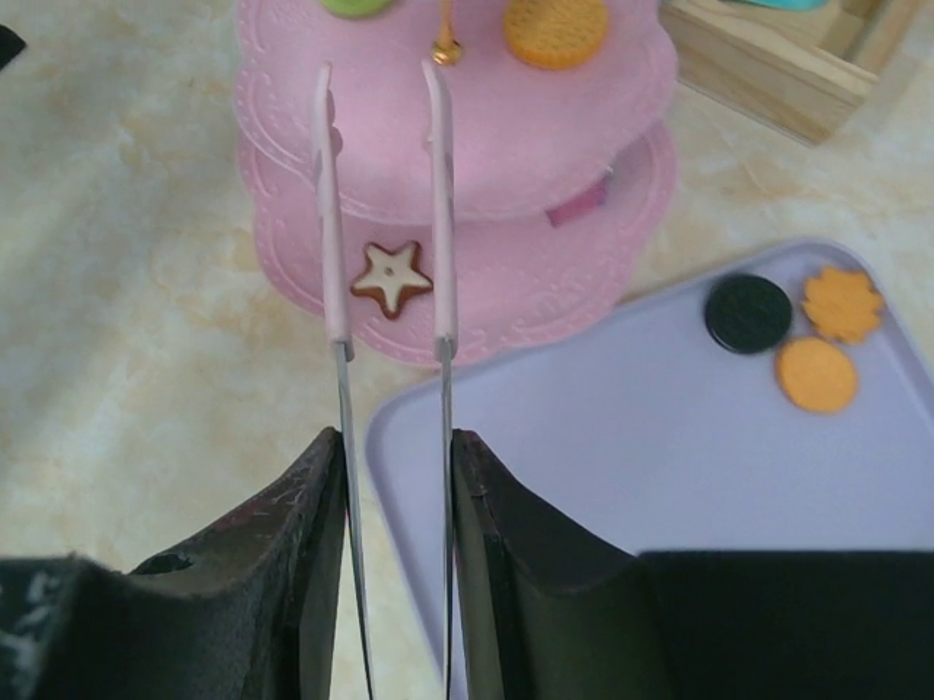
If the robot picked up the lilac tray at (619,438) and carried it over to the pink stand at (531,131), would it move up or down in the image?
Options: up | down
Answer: up
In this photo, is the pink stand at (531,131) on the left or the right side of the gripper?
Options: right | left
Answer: right
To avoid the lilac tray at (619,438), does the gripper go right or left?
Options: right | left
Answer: left
